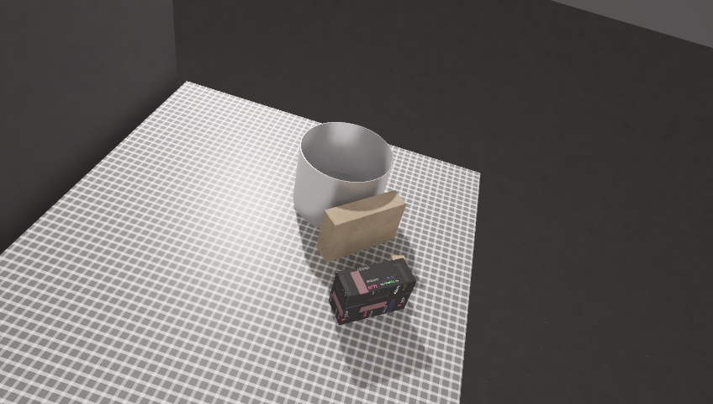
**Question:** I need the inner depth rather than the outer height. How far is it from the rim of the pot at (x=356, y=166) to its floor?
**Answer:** 11.9 centimeters.

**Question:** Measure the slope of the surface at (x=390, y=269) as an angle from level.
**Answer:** 0 deg.

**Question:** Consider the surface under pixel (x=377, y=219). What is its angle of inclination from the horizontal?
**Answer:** 90 deg.

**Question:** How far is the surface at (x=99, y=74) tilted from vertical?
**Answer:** 0 deg.

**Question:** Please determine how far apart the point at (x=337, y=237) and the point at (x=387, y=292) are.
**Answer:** 12.3 centimeters.

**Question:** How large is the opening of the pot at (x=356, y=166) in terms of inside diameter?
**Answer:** 16.1 centimeters.

